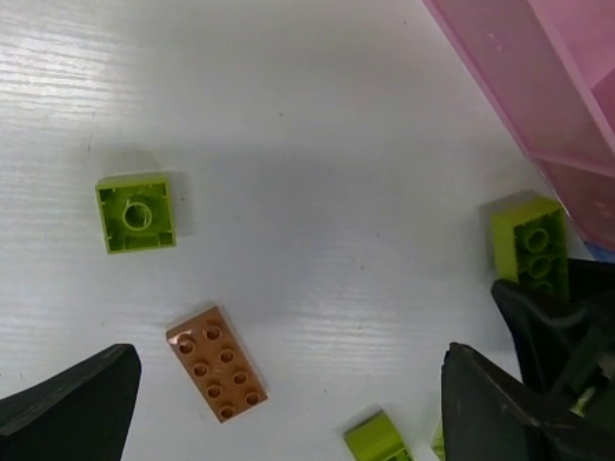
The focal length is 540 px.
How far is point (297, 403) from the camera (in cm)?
33.0
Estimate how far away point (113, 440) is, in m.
0.135
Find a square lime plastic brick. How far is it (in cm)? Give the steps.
Position in the image: (133, 200)
Opposite edges: (131, 176), (139, 248)
Apparent span = sqrt((139 - 131)**2 + (248 - 176)**2) = 72 px
Actual span ~ 3.3 cm
Depth = focal length * actual span / apparent span = 540 * 3.3 / 72 = 24.8 cm
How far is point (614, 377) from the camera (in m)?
0.198
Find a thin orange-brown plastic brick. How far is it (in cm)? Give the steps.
Position in the image: (203, 342)
Opposite edges: (193, 379), (242, 351)
Apparent span = sqrt((242 - 193)**2 + (379 - 351)**2) = 56 px
Actual span ~ 3.0 cm
Depth = focal length * actual span / apparent span = 540 * 3.0 / 56 = 28.9 cm
